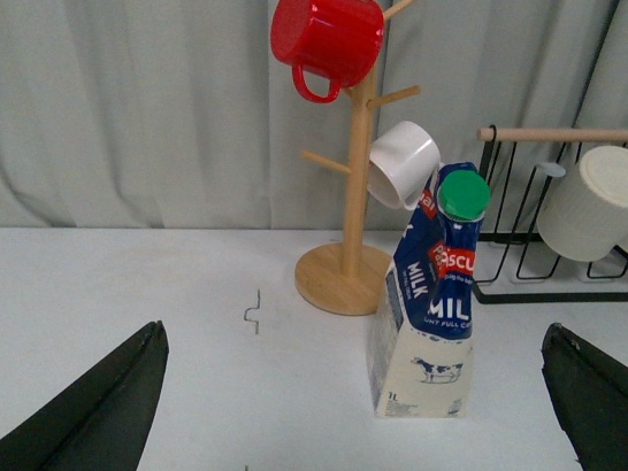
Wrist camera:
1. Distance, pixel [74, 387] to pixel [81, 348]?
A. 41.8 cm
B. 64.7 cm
A.
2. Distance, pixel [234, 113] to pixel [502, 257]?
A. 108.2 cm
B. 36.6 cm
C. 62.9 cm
B.
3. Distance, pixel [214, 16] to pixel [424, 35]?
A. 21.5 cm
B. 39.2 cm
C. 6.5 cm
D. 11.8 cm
A.
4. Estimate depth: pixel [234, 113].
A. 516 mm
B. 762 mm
A.
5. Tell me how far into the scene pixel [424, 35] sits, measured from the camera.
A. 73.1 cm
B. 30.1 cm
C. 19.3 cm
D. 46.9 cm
D.
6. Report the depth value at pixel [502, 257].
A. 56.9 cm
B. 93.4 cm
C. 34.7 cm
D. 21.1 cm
A.
